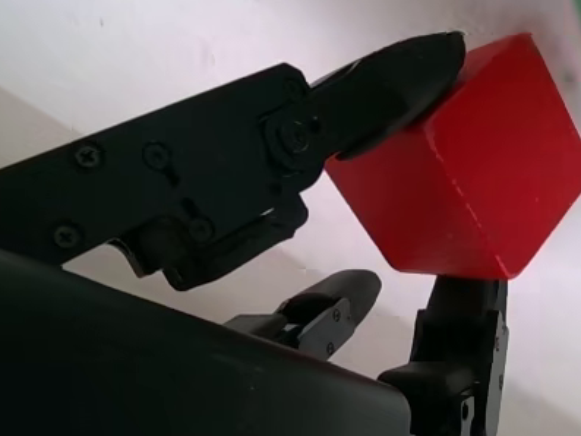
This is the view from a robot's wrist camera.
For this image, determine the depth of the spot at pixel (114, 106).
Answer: It's about 51.6 cm away.
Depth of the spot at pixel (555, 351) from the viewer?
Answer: Somewhere near 44.3 cm.
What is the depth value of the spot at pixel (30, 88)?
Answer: Maybe 64.3 cm.
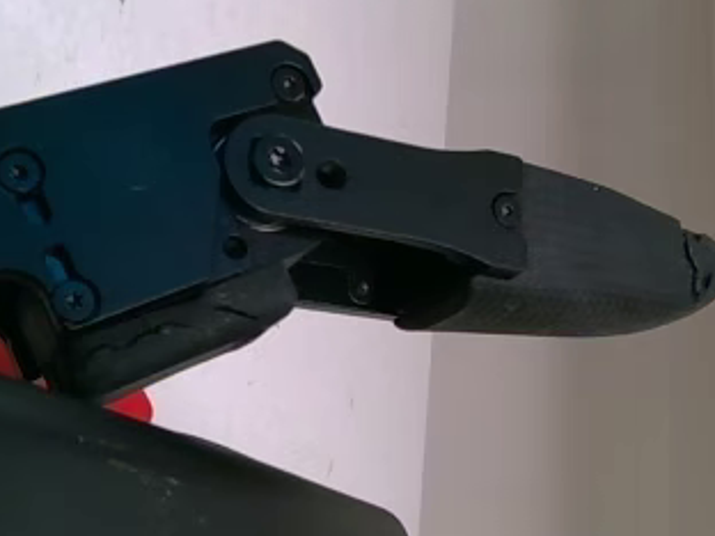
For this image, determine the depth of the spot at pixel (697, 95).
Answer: It's about 111.6 cm away.
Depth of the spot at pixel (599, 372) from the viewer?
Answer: Somewhere near 99.1 cm.
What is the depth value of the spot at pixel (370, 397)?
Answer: Maybe 59.2 cm.
